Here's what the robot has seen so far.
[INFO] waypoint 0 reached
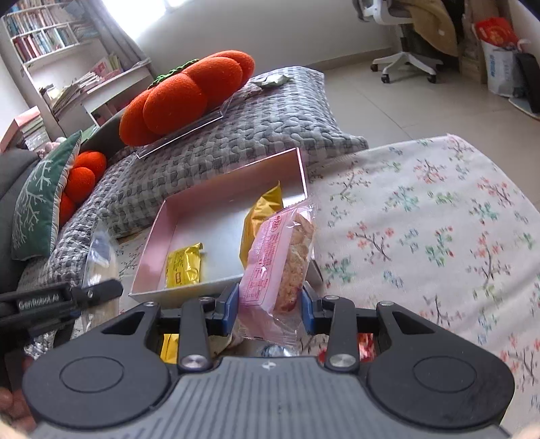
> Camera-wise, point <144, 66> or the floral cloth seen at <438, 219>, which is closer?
the floral cloth seen at <438, 219>
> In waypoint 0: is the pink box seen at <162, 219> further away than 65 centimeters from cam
no
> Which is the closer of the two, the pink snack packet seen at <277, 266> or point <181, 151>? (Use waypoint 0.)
the pink snack packet seen at <277, 266>
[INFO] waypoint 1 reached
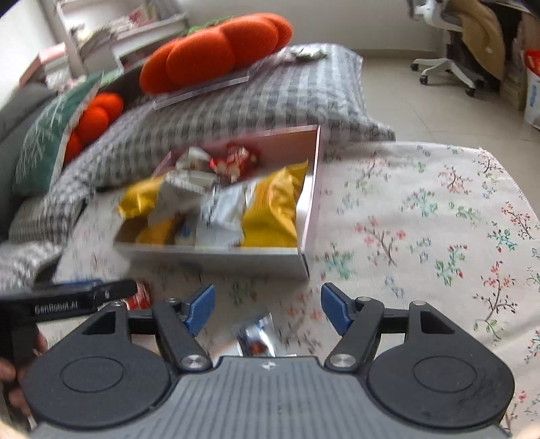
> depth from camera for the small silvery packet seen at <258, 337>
18.7 centimeters
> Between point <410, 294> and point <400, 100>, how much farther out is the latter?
87.1 centimeters
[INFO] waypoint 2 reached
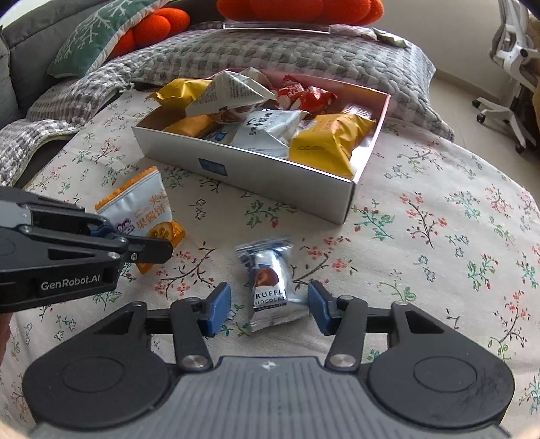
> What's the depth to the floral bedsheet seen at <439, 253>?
17.8 centimeters
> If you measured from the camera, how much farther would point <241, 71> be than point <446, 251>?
15.5 centimeters
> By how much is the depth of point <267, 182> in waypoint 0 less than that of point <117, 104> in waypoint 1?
24.4 centimeters
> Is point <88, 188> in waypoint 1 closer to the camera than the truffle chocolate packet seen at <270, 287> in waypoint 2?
no
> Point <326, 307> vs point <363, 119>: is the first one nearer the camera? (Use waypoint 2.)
yes
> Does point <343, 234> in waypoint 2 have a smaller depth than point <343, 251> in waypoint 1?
yes
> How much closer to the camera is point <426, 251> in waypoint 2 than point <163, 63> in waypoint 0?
152.3 centimeters
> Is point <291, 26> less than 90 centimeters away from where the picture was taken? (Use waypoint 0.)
no
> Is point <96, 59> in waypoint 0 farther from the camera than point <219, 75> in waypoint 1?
yes
